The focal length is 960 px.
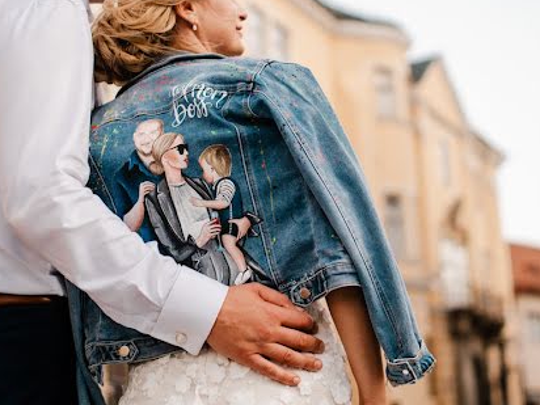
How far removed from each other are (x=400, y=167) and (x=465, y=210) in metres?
5.58

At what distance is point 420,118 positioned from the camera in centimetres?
3233

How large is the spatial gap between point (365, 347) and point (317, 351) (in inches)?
3.7

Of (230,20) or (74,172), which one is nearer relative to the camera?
(74,172)

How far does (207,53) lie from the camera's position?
204 cm

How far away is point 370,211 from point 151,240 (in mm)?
433

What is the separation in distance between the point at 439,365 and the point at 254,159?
30.6 m

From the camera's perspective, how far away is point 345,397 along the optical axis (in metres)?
1.81

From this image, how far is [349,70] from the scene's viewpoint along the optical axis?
3070cm

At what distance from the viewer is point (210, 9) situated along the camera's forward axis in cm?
211

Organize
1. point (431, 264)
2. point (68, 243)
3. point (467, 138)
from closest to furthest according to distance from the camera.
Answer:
point (68, 243) < point (431, 264) < point (467, 138)

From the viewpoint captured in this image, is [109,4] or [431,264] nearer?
[109,4]

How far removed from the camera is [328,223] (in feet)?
6.01

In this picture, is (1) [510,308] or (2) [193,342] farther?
(1) [510,308]

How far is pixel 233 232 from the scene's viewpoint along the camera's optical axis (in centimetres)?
186

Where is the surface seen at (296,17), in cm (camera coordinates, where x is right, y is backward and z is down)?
(81, -2874, -558)

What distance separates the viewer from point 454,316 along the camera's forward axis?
32811 millimetres

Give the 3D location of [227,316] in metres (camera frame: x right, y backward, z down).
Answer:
(-0.08, -1.75, 0.21)

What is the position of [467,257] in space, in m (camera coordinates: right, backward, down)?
(7.17, -34.98, 1.99)

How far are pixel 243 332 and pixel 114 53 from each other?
2.36 ft

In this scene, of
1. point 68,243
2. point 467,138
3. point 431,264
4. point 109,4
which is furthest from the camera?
point 467,138

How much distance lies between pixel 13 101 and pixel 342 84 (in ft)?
94.8

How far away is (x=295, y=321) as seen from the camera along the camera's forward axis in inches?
69.5
